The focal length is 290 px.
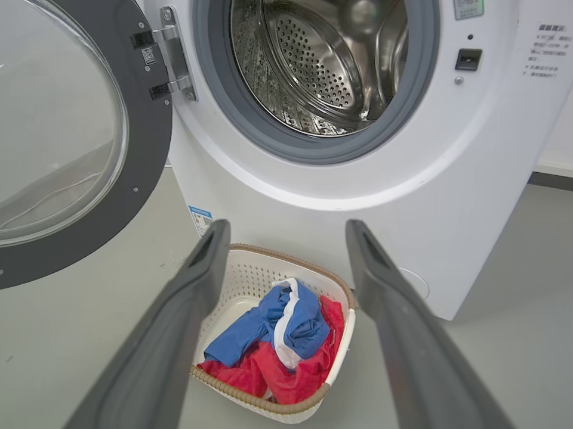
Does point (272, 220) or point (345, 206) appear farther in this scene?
point (272, 220)

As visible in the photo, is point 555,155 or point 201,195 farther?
point 555,155

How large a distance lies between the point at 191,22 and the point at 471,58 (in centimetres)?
37.4

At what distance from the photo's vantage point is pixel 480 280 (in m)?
0.66

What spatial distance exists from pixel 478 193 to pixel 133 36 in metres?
0.51

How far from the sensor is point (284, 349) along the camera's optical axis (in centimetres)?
43.2

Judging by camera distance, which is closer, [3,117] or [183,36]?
[3,117]

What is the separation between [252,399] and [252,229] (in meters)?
0.34

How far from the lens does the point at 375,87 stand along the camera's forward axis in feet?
2.38

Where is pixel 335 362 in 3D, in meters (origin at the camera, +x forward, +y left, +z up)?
(0.393, -0.064, -0.196)

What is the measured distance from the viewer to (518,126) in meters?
0.32

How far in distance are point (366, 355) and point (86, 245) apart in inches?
20.44

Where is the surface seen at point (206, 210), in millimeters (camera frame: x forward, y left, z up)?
(677, 184, 10)

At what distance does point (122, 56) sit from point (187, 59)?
0.327 feet

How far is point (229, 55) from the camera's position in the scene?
48.9 centimetres

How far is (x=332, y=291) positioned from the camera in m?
0.53

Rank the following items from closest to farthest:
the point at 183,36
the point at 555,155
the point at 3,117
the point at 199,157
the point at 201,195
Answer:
the point at 3,117, the point at 183,36, the point at 199,157, the point at 201,195, the point at 555,155

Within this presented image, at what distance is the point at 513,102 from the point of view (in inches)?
11.98

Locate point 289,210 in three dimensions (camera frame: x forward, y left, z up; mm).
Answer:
(556, -4, 8)

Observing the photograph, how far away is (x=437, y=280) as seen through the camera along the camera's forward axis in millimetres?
511

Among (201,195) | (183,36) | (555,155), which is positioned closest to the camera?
(183,36)

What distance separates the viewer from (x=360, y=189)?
0.48 meters

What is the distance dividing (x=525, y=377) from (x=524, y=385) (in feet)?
0.05
